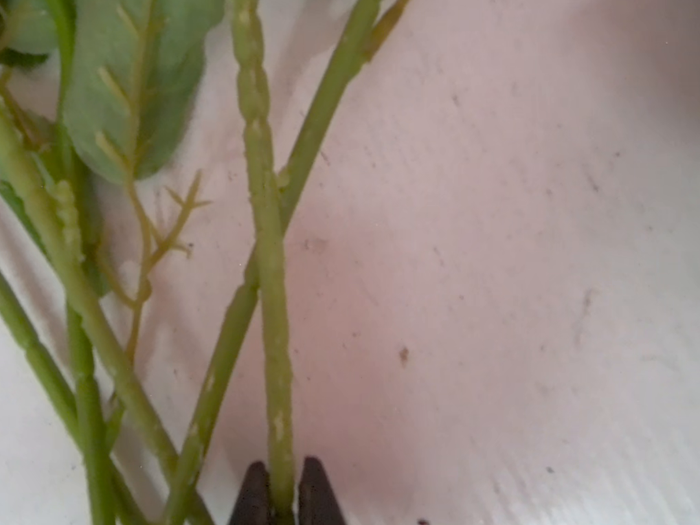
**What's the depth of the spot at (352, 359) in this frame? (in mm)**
Approx. 105 millimetres.

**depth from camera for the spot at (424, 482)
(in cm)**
Approx. 10.7 centimetres.

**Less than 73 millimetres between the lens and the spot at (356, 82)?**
No.

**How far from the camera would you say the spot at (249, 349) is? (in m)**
Approx. 0.104 metres.

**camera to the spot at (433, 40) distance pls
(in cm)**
Approx. 10.1 centimetres.

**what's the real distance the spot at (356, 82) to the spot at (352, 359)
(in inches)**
Approx. 2.3 inches.

